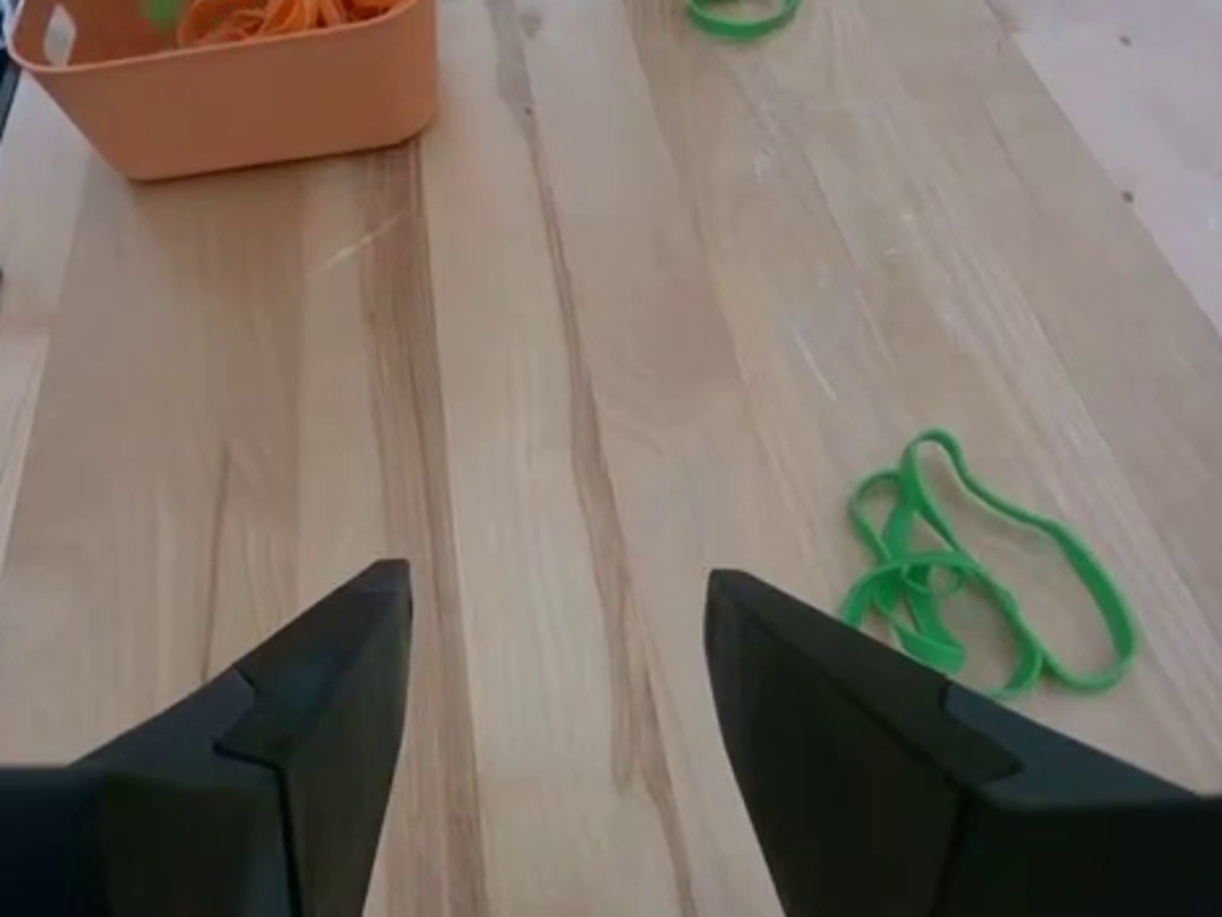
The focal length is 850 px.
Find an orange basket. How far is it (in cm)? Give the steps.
Position in the image: (236, 77)
Edge pixels: (35, 78), (434, 78)
Size in pixels = 434 − 35 = 399 px
Physical size ≈ 13.7 cm
Depth = focal length × physical size / size in pixels = 850 × 13.7 / 399 = 29.2 cm
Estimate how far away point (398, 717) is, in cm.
9.5
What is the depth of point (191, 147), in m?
0.318
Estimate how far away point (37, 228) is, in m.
0.334
